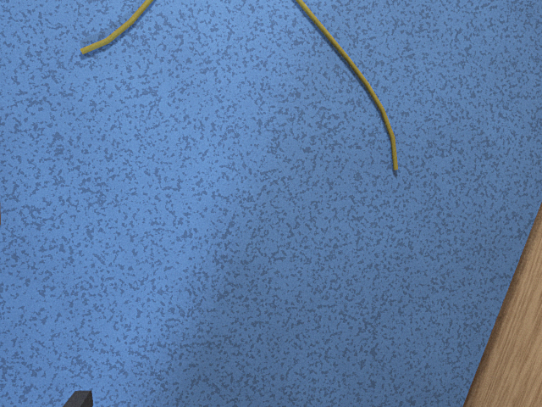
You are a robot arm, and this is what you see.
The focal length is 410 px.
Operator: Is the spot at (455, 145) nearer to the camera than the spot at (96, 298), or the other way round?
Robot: spot at (96, 298)
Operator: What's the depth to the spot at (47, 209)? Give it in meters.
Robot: 0.297
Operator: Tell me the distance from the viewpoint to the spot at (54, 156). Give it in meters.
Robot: 0.297
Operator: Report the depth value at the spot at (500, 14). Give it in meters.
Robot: 0.367
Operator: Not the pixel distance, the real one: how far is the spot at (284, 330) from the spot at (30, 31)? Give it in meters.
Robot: 0.291
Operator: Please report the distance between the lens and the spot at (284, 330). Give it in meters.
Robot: 0.335
